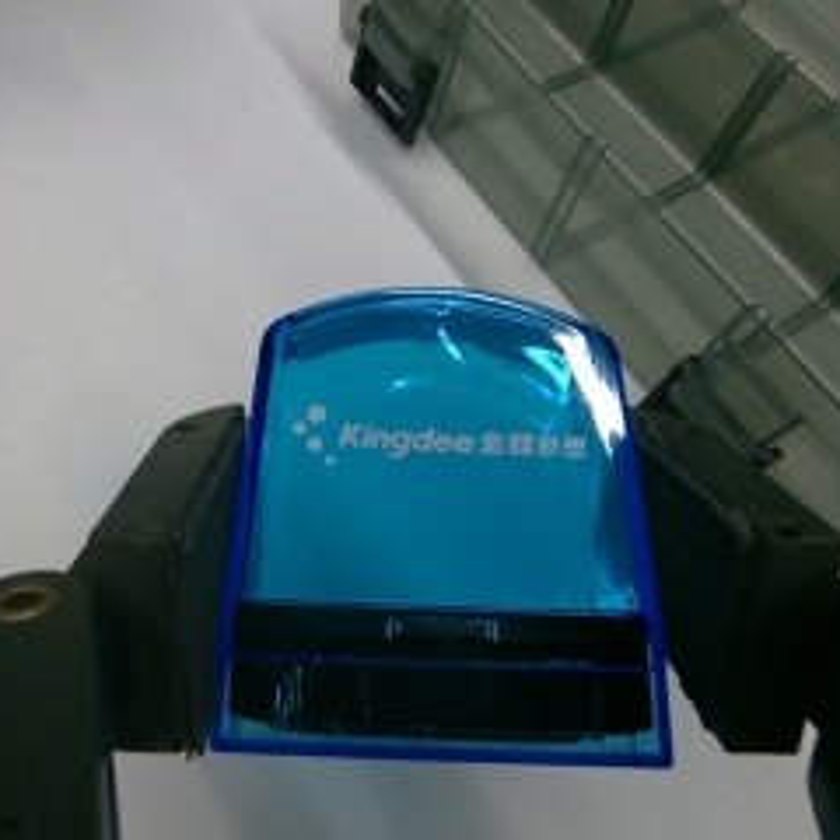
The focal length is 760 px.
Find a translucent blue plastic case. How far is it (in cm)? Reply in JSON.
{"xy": [442, 621], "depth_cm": 7.6}
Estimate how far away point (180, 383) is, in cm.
17.1
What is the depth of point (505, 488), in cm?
8.3
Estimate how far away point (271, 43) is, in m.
0.22
